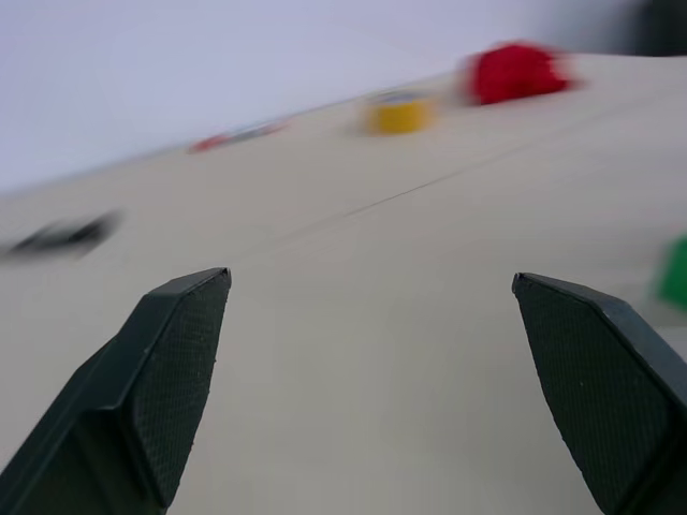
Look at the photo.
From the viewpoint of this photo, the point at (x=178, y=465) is 7.2 cm away.
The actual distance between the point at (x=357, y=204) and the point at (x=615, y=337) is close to 37.1 cm.
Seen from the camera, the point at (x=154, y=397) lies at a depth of 6.3 cm.
